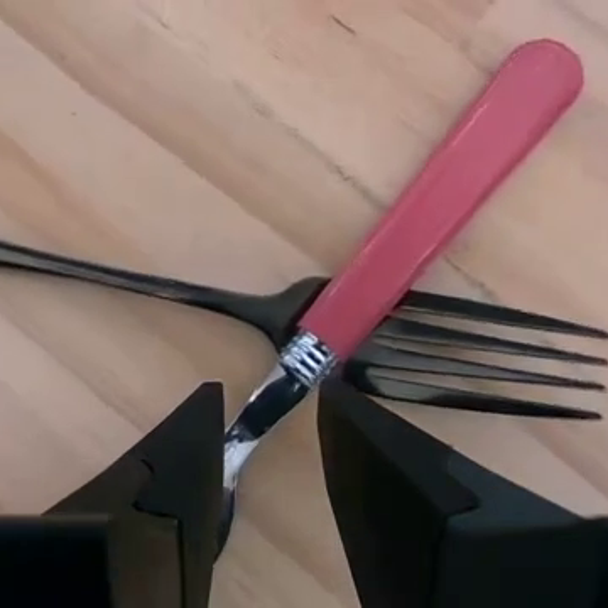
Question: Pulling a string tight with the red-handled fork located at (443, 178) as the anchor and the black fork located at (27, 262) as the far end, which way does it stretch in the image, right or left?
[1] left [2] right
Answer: 1

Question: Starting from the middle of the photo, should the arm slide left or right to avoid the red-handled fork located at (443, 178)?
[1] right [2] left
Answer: 2

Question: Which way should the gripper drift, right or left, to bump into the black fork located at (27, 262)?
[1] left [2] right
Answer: 1

